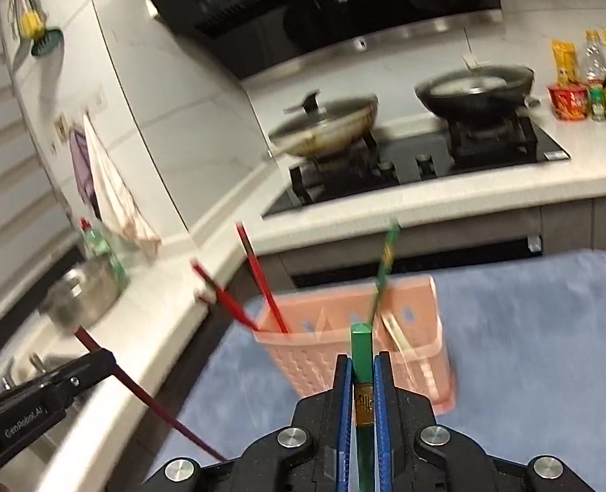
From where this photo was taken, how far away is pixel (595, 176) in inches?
20.4 inches
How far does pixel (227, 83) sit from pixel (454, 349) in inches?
43.9 inches
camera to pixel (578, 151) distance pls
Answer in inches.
24.6 inches
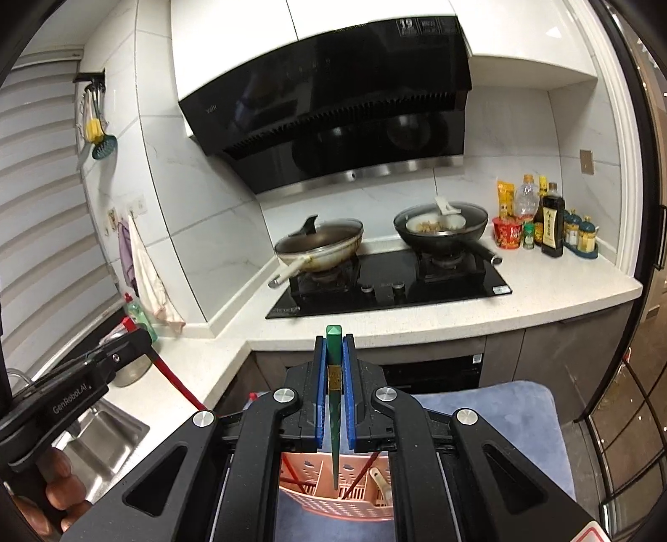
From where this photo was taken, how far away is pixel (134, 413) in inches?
18.5 inches
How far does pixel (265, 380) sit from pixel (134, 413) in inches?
17.7 inches
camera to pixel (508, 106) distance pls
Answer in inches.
29.1 inches
